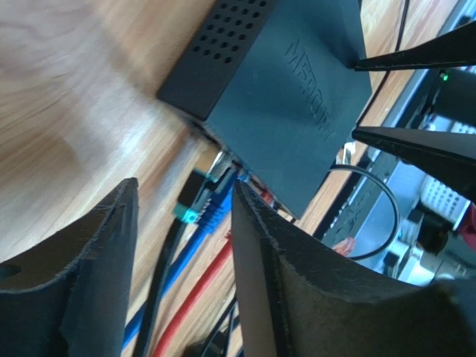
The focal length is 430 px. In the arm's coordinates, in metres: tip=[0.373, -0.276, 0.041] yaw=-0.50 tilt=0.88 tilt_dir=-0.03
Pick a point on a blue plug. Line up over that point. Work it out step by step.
Blue plug: pixel (211, 208)
Where the gripper would land: (128, 161)
Gap right in the picture ≈ 0.040 m
Gap up in the picture ≈ -0.040 m
Picture right, in the arm's axes = (cos(yaw), sin(yaw)) = (cos(-0.50), sin(-0.50)) = (0.878, -0.479)
Picture up, in the arm's axes = (-sin(yaw), cos(yaw)) = (0.479, 0.878)
Move = gap right × picture right + gap up × picture up = 0.040 × (0.878, -0.479) + (-0.040) × (0.479, 0.878) = (0.016, -0.054) m
New position = tip + move = (0.373, -0.276) + (0.016, -0.054) = (0.389, -0.330) m
Length of the move = √(0.016² + (-0.054)²) = 0.056 m
Lined up before moving (within 0.02 m)? 0.056 ≥ 0.02, so no
